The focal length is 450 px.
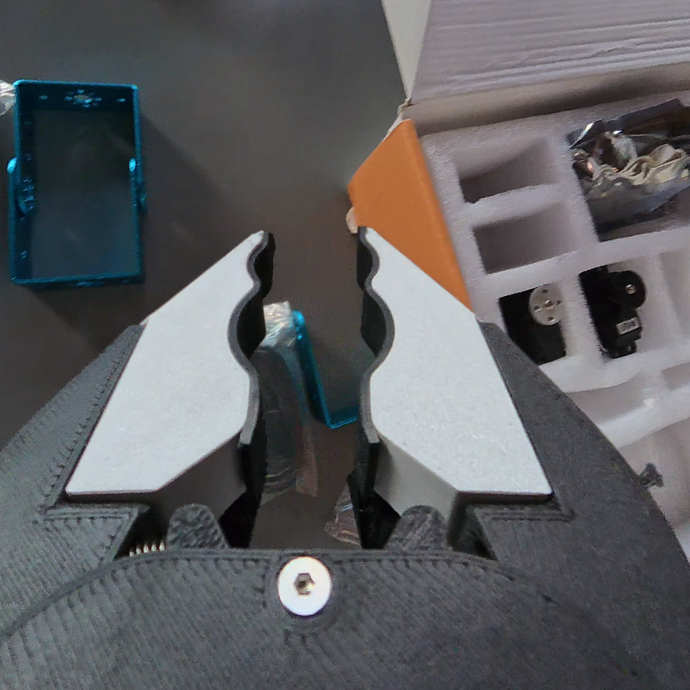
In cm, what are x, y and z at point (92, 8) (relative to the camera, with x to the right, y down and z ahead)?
(-14.5, -19.3, 21.9)

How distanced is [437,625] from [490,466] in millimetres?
25

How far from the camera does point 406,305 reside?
101mm

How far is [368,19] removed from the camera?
0.274 meters

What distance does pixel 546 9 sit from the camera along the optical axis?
0.212 m

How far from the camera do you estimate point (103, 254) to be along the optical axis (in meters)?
0.225

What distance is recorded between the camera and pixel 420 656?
0.051 meters

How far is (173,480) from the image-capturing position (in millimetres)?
68

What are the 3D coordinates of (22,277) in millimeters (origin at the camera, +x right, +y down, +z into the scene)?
(-156, -34, 203)

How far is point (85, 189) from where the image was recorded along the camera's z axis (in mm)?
221

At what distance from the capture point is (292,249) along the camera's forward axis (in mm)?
258

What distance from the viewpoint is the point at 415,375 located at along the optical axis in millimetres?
85

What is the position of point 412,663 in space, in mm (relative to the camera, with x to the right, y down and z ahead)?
(6, 31, 51)

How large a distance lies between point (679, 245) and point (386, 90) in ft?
0.648
